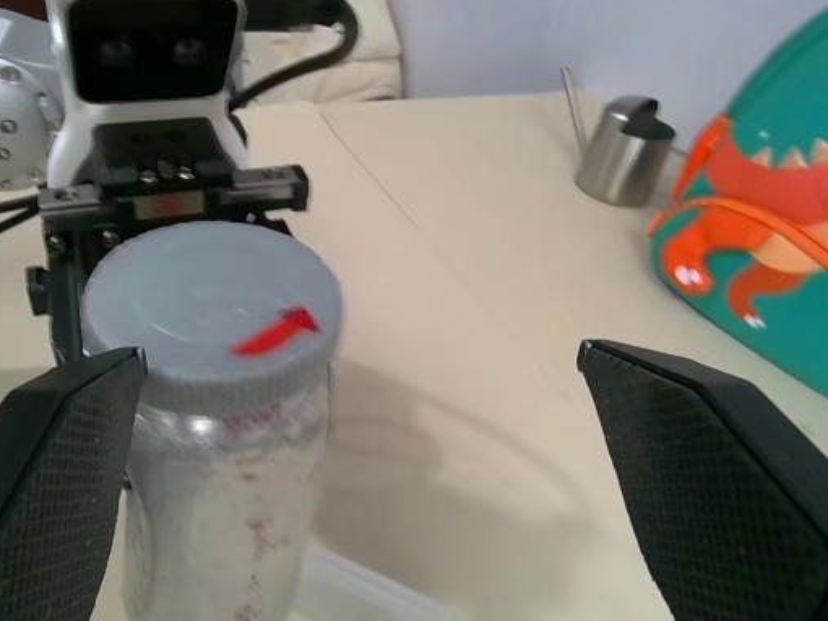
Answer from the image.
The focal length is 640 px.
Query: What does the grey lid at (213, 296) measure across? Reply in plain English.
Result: Close to 4.8 cm.
